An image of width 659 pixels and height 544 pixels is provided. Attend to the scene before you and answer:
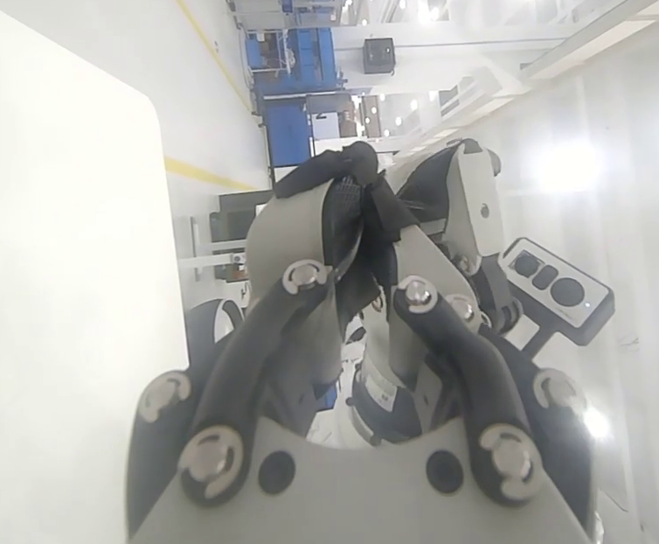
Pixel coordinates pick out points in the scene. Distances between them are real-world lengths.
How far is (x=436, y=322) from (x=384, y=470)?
30 mm

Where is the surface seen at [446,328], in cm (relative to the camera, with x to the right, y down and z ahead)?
(2.5, 1.1, 8.4)

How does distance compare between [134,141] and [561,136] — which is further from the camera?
[561,136]

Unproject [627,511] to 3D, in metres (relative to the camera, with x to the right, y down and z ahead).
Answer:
(3.668, 2.823, 5.064)

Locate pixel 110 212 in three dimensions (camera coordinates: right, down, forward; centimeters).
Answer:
(-29.2, -8.8, 55.9)

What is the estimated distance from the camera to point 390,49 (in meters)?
5.207

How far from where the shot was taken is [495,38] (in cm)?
483.2

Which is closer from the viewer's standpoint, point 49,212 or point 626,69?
point 49,212

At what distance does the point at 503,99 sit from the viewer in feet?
17.288

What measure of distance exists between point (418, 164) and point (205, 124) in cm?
383.3

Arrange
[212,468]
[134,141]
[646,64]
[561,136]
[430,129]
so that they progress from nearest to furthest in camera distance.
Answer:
[212,468] → [134,141] → [646,64] → [561,136] → [430,129]

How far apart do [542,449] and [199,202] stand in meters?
3.408

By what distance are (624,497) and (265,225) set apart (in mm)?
6743

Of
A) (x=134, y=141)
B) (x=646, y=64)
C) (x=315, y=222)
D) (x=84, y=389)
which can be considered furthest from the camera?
(x=646, y=64)

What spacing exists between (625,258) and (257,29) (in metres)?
5.603

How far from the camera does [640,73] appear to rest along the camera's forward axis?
3471mm

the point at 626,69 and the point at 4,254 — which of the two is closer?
the point at 4,254

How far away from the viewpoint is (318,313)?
95mm

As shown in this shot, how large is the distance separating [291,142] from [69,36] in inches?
195.27

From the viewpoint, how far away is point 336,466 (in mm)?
69

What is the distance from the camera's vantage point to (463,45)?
510.2cm

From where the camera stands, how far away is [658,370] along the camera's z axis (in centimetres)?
425.6

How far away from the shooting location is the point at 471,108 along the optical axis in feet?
18.646
